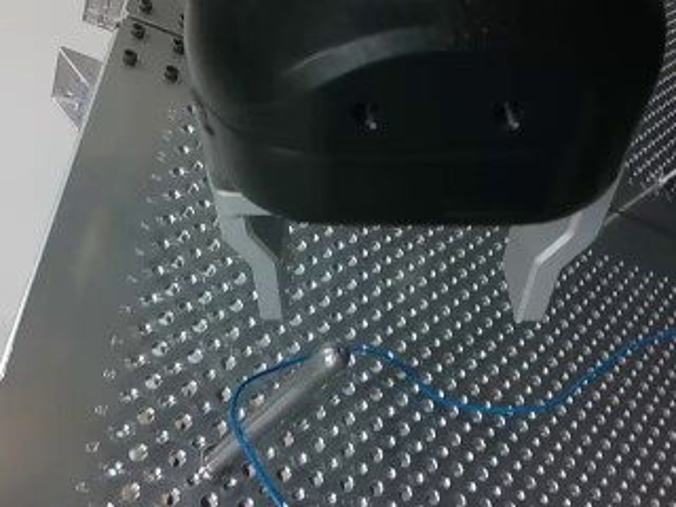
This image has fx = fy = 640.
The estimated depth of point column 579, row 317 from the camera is 0.548 metres.
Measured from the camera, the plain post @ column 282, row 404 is 0.262 metres away.
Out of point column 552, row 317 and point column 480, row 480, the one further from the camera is point column 552, row 317.
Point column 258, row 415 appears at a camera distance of 0.281 metres.
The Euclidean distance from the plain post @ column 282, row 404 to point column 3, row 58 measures 0.338 metres.
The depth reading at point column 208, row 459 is 0.342 metres.
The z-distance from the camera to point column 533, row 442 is 0.460 metres.
